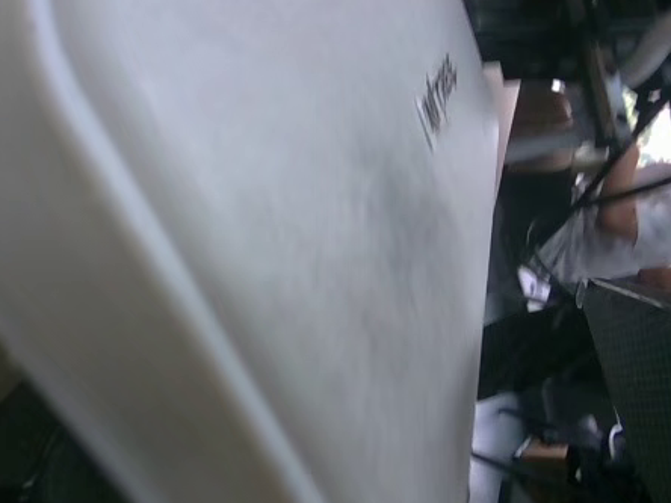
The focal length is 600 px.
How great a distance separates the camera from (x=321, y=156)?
0.071 m

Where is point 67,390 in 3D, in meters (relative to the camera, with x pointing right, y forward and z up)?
(-0.027, 0.059, -0.014)

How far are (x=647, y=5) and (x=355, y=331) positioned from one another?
0.225m

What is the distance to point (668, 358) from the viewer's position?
7.7 centimetres

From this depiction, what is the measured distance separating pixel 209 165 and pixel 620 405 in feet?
0.228

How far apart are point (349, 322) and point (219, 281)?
1.8 cm

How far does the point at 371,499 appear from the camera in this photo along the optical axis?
0.205 feet

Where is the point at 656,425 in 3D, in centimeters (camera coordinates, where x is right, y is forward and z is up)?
(4.2, 7.9, -2.3)

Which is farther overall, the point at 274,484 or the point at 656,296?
the point at 656,296

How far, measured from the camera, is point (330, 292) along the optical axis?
65 mm

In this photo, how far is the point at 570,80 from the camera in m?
0.250

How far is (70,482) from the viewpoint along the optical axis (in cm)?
6.2

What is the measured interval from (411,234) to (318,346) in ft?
0.108

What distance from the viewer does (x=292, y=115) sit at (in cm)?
6.8

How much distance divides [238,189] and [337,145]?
0.021 m

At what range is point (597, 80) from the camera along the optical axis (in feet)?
0.796

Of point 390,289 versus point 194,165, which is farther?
point 390,289

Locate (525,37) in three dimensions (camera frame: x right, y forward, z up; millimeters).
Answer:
(76, 242, 86)

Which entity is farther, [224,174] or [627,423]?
[627,423]

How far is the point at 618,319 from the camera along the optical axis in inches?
3.50

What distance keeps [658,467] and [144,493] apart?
64mm
